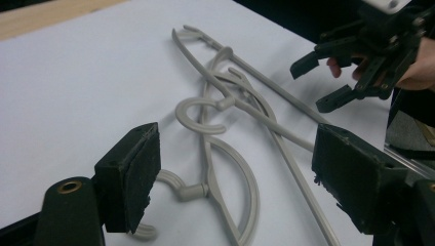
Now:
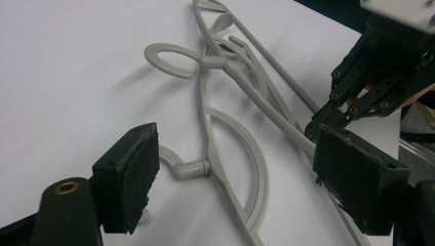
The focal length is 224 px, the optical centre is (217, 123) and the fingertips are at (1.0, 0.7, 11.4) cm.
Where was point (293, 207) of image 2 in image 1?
[281, 226]
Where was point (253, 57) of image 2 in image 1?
[251, 85]
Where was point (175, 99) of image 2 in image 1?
[180, 128]
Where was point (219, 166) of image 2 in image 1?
[216, 188]
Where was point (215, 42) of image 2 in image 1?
[214, 77]
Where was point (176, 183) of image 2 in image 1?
[180, 204]
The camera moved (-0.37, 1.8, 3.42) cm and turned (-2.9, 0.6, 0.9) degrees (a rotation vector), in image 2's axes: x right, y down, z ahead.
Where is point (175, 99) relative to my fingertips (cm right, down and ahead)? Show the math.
In image 1: (180, 128)
Lens distortion: small
With the camera's turn undone = (180, 128) rotated by (2.9, -0.6, -0.9) degrees = (178, 117)
Shift in y = 117 - 99 = 18 px
Pixels from centre = 117 - 123 = -6 px
Depth = (focal length * move down - pixels from centre * move ahead) / shift = (224 * 1.8 - (-6) * 3.42) / 18 = (403.2 - (-20.52)) / 18 = 423.72 / 18 = 23.5 cm
Right of the camera = (x - centre x) * depth / focal length = (175 - 217) * 23.5 / 224 = -4.4 cm
Down from the camera = (y - centre y) * depth / focal length = (99 - 123) * 23.5 / 224 = -2.5 cm
From the fingertips = (right, down, depth) - fingertips = (-4.4, -2.5, 23.5) - (1.0, 0.7, 11.4) = (-5.4, -3.2, 12.1) cm
Between the fingers? no
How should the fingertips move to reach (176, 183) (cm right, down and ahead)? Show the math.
In image 1: (180, 204)
Lens distortion: small
With the camera's turn undone = (180, 204) rotated by (2.9, -0.6, -0.9) degrees = (179, 192)
Shift in y = 192 - 183 = 9 px, too small to triangulate
Estimated depth: about 18.6 cm
Right of the camera = (x - centre x) * depth / focal length = (176 - 217) * 18.6 / 224 = -3.4 cm
Down from the camera = (y - centre y) * depth / focal length = (183 - 123) * 18.6 / 224 = 5.0 cm
From the fingertips = (right, down, depth) - fingertips = (-3.4, 5.0, 18.6) - (1.0, 0.7, 11.4) = (-4.4, 4.3, 7.2) cm
Between the fingers? no
